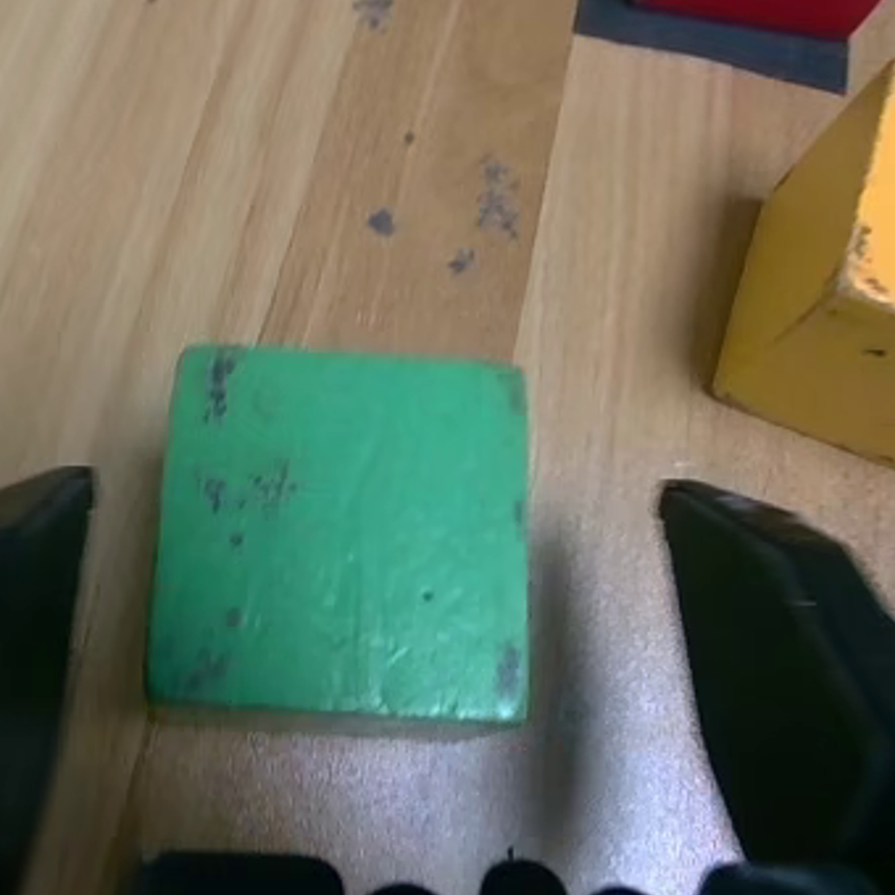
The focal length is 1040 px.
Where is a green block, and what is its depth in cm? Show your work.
Pixel: (343, 517)
Endpoints: (162, 527), (524, 555)
Size in pixels = sqrt((524 - 162)**2 + (555 - 527)**2) = 363 px
Actual size ~ 3.7 cm
Distance = focal length * actual size / size in pixels = 1040 * 3.7 / 363 = 10.6 cm
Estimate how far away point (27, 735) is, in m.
0.095
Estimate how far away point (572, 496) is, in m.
0.150
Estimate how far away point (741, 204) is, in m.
0.168
